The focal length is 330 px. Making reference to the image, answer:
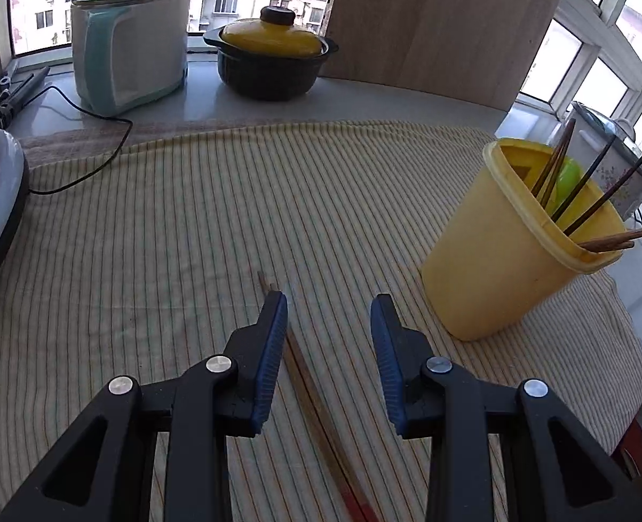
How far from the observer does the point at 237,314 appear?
233 millimetres

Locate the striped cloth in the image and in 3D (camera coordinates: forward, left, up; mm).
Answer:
[166,229], at (255, 130, 23)

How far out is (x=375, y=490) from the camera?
0.18 metres

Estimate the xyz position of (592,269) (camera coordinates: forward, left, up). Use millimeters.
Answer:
(151, -165, -11)

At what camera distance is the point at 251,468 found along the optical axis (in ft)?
0.57

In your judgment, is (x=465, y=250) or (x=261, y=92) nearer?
(x=465, y=250)

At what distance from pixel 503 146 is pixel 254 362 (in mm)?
226

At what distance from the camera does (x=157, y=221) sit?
258 millimetres

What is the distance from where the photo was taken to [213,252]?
0.26m

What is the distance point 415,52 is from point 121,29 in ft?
1.67

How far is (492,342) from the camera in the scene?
0.27 meters

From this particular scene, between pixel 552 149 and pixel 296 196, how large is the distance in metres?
0.25

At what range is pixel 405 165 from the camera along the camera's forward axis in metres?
0.40

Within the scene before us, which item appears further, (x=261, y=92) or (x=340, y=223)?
(x=261, y=92)

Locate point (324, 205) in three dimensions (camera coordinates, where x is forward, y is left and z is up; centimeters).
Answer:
(31.8, -0.4, 5.4)

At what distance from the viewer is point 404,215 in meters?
0.34

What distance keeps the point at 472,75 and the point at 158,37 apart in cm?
63.2

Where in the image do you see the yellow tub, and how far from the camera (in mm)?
[502,256], 190 mm

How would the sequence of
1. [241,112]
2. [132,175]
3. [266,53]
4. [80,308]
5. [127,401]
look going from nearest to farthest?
1. [127,401]
2. [80,308]
3. [132,175]
4. [266,53]
5. [241,112]
